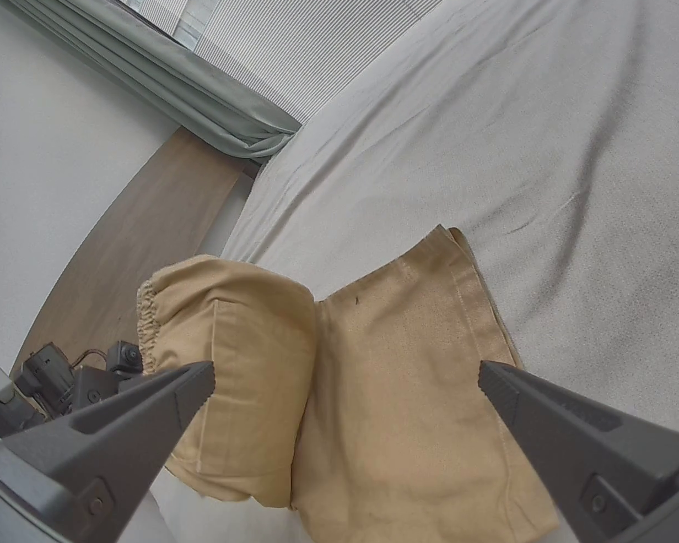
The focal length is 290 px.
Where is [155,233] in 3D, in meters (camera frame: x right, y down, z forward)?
(-0.722, -0.126, 1.002)

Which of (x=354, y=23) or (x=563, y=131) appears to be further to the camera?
(x=354, y=23)

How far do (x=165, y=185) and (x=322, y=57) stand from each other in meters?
0.88

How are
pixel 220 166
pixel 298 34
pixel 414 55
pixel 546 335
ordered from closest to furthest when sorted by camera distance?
pixel 546 335 → pixel 414 55 → pixel 298 34 → pixel 220 166

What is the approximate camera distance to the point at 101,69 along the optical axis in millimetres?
924

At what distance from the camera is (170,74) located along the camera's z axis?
969 millimetres

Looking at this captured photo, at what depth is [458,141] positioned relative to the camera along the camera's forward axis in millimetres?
311

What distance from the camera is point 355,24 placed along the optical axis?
877 mm

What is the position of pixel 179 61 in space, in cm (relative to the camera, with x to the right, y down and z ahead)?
(-71.1, -88.0, 93.0)

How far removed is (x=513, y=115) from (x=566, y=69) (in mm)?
85

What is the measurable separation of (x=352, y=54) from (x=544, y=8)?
3.056ft

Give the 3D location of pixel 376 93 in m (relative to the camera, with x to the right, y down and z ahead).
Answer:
(0.098, -0.466, 0.659)

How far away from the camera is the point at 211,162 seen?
124.5cm

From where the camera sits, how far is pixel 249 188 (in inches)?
57.23

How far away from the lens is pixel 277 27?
0.92 metres

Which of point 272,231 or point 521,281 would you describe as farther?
point 272,231

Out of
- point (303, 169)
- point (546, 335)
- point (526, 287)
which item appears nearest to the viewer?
point (546, 335)

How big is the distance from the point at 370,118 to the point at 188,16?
1.16m

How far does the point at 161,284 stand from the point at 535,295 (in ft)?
0.94

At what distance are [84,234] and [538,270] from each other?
1.28 metres

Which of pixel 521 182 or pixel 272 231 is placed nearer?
pixel 521 182

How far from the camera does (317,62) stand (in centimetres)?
103.9

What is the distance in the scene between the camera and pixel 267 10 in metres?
0.86
